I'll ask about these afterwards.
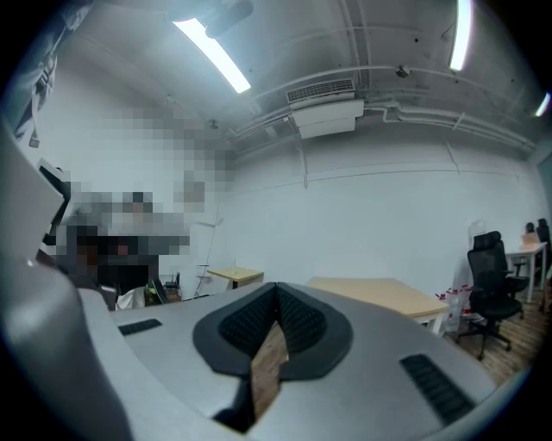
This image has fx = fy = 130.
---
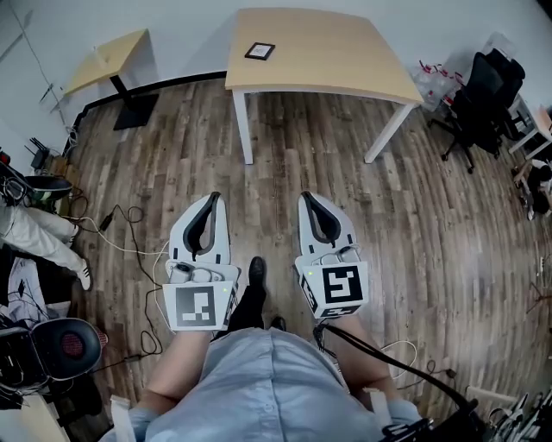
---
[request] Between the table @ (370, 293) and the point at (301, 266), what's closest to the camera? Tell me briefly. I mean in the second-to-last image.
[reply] I'd say the table @ (370, 293).
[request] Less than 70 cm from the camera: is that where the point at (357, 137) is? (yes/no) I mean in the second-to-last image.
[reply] no
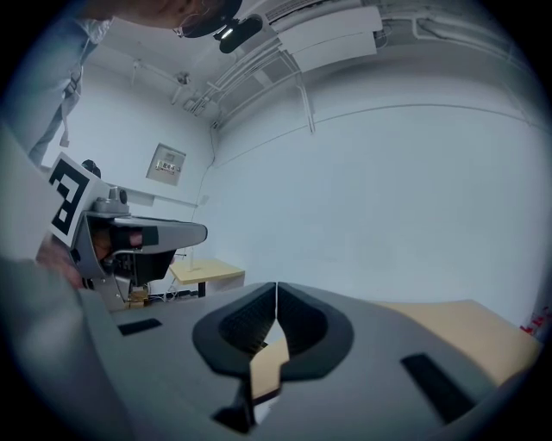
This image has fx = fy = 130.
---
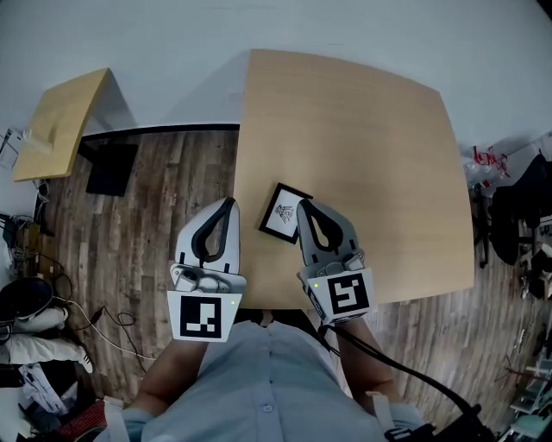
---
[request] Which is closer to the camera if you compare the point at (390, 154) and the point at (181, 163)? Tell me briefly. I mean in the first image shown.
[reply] The point at (390, 154) is closest.
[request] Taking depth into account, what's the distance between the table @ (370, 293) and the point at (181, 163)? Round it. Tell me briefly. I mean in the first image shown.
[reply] About 272 cm, straight-line.
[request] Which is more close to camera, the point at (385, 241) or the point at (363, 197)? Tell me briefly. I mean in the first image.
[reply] The point at (385, 241) is closest.
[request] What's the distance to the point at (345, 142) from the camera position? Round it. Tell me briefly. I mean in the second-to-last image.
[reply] Somewhere near 73 cm.
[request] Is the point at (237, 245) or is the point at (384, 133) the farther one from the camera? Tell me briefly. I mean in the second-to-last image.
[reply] The point at (237, 245) is the more distant one.
